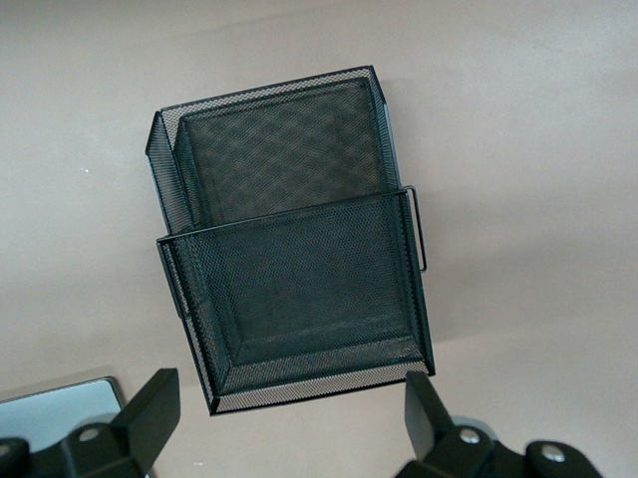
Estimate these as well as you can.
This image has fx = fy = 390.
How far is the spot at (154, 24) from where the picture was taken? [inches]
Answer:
18.7
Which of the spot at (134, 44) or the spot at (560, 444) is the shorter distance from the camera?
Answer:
spot at (560, 444)
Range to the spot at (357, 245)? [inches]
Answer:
20.8
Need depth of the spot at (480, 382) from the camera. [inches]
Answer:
22.6
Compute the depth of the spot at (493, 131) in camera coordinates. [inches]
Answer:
19.6
